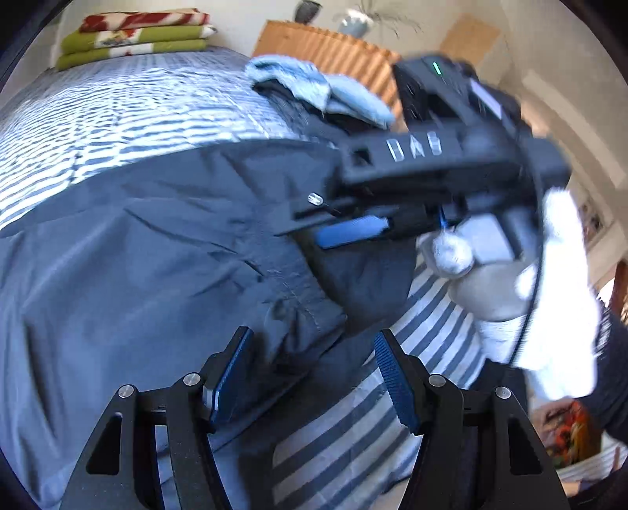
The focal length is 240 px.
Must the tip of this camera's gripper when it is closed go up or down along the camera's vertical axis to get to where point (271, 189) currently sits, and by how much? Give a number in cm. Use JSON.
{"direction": "up", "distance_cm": 12.2}

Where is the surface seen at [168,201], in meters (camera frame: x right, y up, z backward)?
(-0.126, 0.058, -0.178)

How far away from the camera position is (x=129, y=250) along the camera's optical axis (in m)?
0.15

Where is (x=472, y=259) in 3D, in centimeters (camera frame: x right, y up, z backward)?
(9.9, 0.5, -12.8)

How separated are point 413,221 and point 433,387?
13.9 centimetres

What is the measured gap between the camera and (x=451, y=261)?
13.3cm

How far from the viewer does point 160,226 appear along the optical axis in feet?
0.55

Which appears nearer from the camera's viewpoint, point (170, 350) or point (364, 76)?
point (170, 350)

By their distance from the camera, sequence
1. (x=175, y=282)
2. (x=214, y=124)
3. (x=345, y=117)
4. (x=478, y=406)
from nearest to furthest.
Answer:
(x=478, y=406) < (x=175, y=282) < (x=214, y=124) < (x=345, y=117)

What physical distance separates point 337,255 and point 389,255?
0.225 ft

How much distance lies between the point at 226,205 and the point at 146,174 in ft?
0.35

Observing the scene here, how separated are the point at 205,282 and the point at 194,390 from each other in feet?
0.33

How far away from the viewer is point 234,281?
0.17 metres

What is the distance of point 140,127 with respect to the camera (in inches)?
10.44

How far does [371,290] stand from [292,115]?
0.39 meters

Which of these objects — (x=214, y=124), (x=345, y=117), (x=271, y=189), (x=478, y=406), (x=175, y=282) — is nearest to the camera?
(x=478, y=406)

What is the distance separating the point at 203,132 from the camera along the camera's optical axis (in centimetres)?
31.6

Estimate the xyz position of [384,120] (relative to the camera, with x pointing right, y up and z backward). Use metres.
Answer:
(0.175, 0.363, -0.500)

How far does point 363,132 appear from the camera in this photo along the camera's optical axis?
1.643 ft

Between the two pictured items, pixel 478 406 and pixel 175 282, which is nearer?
pixel 478 406

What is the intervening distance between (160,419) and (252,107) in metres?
0.56

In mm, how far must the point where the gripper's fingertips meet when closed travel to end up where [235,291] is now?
67

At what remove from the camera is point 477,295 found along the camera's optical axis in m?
0.13

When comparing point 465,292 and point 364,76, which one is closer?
point 465,292

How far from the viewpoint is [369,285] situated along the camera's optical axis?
23.5 centimetres

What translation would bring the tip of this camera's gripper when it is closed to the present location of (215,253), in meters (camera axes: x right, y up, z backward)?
(-0.074, 0.046, -0.043)

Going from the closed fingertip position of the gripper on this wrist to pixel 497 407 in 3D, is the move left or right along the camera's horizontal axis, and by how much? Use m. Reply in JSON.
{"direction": "right", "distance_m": 0.063}
